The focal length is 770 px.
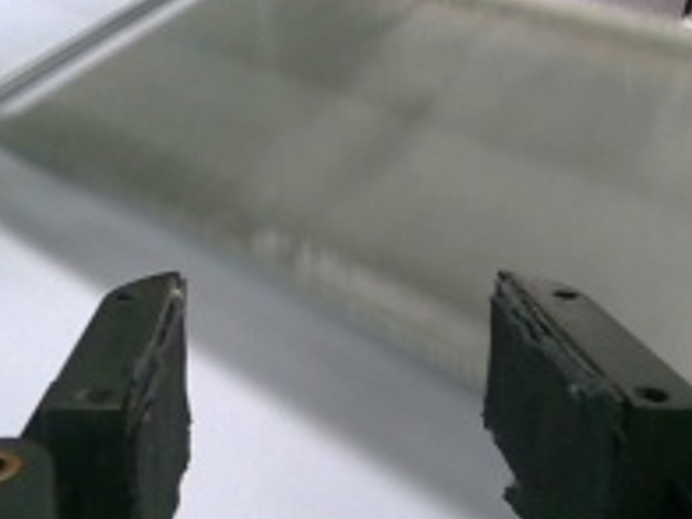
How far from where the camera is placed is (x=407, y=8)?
19.14 inches

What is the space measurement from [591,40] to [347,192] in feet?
0.58

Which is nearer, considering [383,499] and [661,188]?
[383,499]

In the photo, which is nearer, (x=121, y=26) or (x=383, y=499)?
(x=383, y=499)

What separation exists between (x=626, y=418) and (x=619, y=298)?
0.25 meters

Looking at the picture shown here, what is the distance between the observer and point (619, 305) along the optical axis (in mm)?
308

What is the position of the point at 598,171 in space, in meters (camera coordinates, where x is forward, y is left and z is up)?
(0.364, -0.114, 0.040)

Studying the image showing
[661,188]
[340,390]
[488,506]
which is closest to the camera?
[488,506]

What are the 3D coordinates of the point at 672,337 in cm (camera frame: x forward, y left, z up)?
(29.6, -12.0, -2.9)

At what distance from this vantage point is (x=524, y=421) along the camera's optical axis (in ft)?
0.30

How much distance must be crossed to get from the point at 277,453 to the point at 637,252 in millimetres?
170

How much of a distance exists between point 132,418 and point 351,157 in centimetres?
32.3

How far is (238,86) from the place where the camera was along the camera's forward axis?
44.1cm

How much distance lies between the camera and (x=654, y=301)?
30.9cm

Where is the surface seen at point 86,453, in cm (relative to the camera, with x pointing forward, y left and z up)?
(6.9, 2.4, -1.8)

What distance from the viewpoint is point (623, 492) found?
7.4 cm

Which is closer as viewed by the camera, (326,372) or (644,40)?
(326,372)

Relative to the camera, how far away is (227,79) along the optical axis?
44.6 cm

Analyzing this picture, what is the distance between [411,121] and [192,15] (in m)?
0.19

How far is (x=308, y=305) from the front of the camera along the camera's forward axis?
0.32 metres

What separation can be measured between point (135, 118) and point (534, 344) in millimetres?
376

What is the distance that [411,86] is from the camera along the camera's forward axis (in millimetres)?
426

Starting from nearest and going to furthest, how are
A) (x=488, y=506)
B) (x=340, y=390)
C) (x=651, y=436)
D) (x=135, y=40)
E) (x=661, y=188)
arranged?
(x=651, y=436) → (x=488, y=506) → (x=340, y=390) → (x=661, y=188) → (x=135, y=40)
